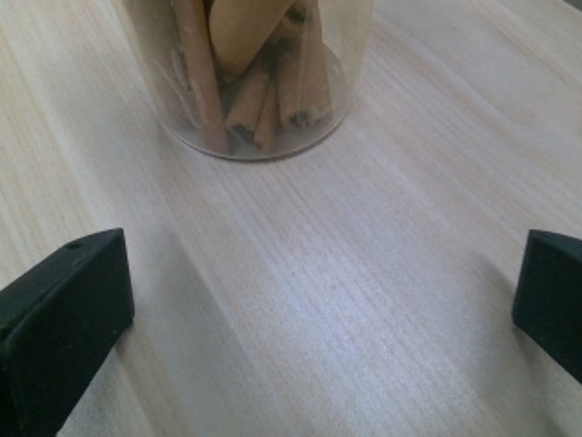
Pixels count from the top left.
Estimate the camera's range to the jar near (x=253, y=73). (Unit: centimeters) Number only. -> 9.6
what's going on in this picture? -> a clear container with brown sticks that look like cinnamon sits on a pale wood-grain surface, with two dark gripper fingers at the sides.
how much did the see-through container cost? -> can't tell from the photo
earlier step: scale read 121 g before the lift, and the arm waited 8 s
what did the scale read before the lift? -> 121 g
Please give distance of pixel (x=530, y=132) from pixel (x=321, y=352). (Unit: centimeters) Number only. -> 9.3
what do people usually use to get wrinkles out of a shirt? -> an iron
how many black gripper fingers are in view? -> two
